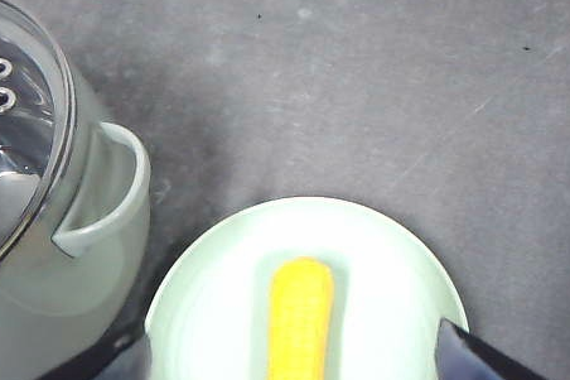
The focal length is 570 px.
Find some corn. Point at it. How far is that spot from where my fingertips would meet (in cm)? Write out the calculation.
Where the fingertips would meet: pixel (293, 333), depth: about 13.4 cm
Corn: pixel (302, 292), depth: about 34.5 cm
Ahead = object depth - fingertip depth = 34.5 - 13.4 = 21.1 cm
Right of the fingertips: about 0.5 cm
Down from the fingertips: about 1.6 cm
Straight-line distance = sqrt(ahead^2 + right^2 + down^2) = sqrt(21.1^2 + 0.5^2 + 1.6^2) = 21.2 cm
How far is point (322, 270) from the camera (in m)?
0.36
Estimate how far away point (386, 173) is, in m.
0.42
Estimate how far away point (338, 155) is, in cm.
43.6
